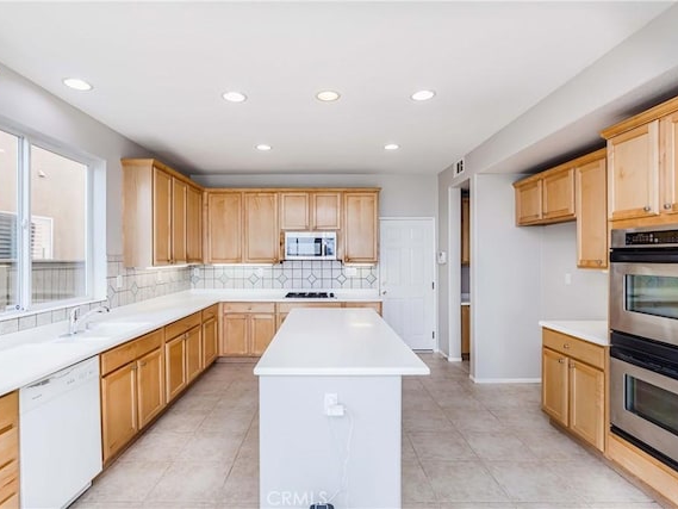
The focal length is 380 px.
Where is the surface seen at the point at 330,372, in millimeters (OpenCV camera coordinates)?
(-43, 575, 1835)

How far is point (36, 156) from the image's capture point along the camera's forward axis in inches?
106

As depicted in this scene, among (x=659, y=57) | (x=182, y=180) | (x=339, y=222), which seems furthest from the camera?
(x=339, y=222)

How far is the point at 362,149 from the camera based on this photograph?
13.7 feet

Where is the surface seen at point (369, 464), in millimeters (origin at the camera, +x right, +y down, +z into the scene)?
(155, 1065, 1916)

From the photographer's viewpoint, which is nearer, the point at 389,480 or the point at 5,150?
the point at 389,480

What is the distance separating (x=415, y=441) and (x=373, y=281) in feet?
9.19

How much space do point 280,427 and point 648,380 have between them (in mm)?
2075

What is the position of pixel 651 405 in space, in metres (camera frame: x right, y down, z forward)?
(1.78, 0.86, 2.20)

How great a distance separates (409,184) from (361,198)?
0.87 m

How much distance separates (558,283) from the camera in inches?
158

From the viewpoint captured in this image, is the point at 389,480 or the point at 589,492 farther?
the point at 589,492

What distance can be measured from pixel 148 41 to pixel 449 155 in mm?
3409

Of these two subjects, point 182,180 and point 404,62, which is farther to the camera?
point 182,180

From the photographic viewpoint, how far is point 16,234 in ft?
8.22

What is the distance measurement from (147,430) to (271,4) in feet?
10.4

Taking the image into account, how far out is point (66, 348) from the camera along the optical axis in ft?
7.36

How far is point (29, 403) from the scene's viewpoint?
179 centimetres

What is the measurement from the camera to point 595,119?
2.52m

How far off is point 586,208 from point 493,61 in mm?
1555

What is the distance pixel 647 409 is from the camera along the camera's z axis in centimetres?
222

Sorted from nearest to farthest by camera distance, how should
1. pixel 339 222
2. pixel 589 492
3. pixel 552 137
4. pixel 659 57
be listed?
pixel 659 57 → pixel 589 492 → pixel 552 137 → pixel 339 222

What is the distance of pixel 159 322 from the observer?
312cm
